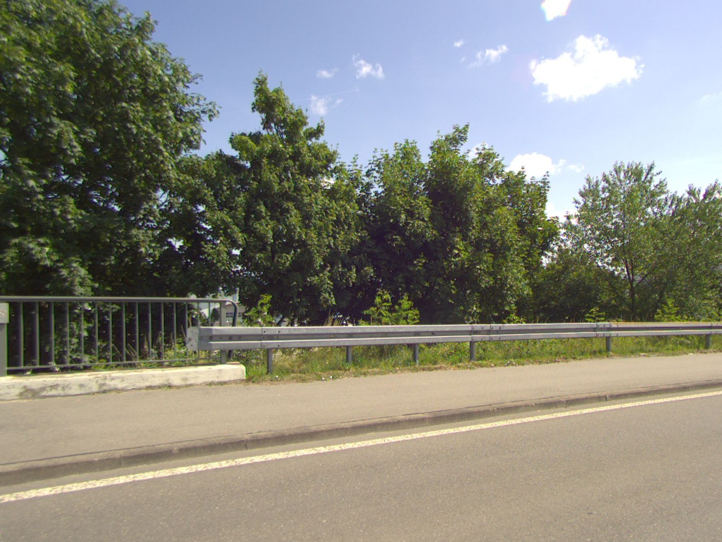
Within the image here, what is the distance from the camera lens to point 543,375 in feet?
25.3

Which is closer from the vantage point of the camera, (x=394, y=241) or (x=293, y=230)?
(x=293, y=230)

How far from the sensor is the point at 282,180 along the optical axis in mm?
9555

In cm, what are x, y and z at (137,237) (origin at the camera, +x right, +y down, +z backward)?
(-398, -56, -898)

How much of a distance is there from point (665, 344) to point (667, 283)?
4.55 metres

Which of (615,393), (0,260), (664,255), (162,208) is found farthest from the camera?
(664,255)

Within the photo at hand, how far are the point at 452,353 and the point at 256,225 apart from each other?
13.9 feet

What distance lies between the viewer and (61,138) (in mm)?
8021

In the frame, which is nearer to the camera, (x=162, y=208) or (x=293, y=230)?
(x=293, y=230)

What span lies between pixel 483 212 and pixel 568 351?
155 inches

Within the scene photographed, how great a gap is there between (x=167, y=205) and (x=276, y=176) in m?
4.17

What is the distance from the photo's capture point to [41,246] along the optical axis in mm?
7966

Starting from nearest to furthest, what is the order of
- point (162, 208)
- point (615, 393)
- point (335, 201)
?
point (615, 393) < point (335, 201) < point (162, 208)

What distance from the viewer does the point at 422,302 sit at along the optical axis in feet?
39.5

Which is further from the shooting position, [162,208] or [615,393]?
[162,208]

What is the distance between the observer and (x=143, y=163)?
999 centimetres

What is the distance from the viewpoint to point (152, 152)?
330 inches

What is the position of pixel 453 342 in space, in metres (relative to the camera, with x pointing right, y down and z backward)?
(1.82, 1.35, -9.61)

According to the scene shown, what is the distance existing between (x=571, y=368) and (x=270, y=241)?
5886 mm

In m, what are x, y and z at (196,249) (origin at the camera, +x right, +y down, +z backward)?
(-3.35, -0.42, -10.21)

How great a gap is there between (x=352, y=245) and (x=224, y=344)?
505cm

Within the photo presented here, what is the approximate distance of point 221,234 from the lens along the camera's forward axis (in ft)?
29.3

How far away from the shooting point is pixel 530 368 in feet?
27.4
